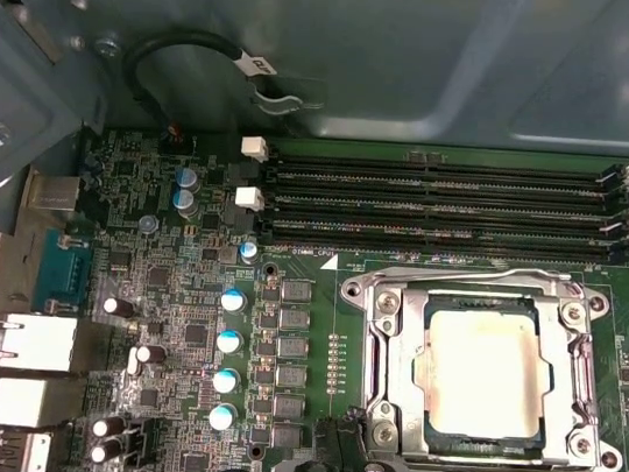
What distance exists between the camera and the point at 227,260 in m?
0.180

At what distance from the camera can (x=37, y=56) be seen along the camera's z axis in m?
0.118

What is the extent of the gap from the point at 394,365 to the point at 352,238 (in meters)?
0.051

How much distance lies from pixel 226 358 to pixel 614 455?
0.146 meters

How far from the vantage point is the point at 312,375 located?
16.9 cm

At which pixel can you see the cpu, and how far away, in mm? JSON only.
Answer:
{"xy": [485, 373], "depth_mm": 163}

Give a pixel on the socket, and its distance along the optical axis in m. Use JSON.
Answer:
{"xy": [386, 368], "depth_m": 0.166}

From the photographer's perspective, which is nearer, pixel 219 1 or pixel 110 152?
pixel 219 1

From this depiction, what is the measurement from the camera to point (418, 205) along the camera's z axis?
0.612ft

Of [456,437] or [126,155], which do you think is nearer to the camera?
[456,437]

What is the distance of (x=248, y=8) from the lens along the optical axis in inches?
5.27

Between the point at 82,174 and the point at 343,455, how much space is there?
0.147 meters

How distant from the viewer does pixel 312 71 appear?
160mm

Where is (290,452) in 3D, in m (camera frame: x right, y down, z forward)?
(-0.009, 0.078, 0.162)

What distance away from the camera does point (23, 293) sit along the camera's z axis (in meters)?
0.156

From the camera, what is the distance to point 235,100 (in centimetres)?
17.4

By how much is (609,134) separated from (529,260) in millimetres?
59

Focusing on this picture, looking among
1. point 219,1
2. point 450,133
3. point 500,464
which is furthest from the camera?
point 450,133

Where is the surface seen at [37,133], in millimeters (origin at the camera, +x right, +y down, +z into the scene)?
(-79, -29, 131)
